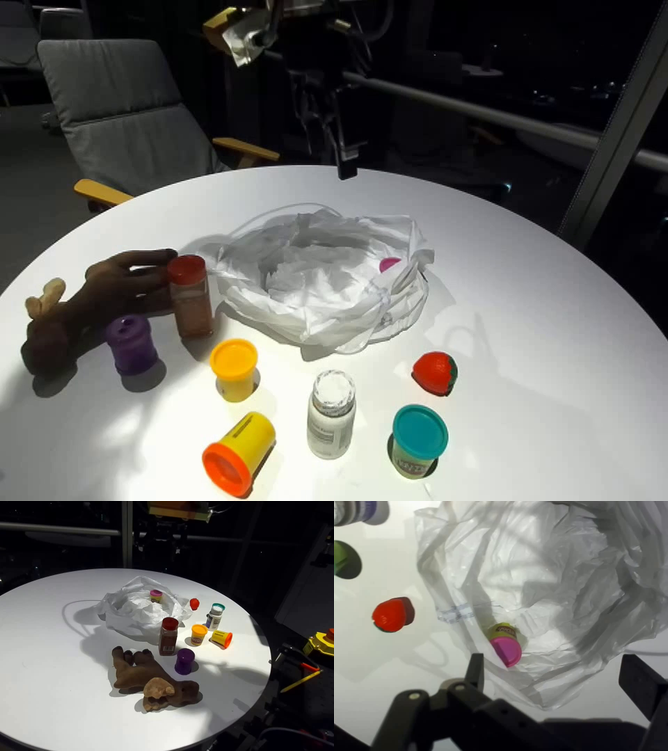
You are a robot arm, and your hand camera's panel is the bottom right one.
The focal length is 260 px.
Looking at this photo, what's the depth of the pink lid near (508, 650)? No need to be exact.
34 centimetres
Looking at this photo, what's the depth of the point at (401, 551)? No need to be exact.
35 centimetres
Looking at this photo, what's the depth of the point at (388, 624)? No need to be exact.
34 centimetres
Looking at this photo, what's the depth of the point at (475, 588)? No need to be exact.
34 centimetres
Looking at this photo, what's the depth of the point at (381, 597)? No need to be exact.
38 centimetres
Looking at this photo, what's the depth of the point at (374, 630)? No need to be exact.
41 centimetres
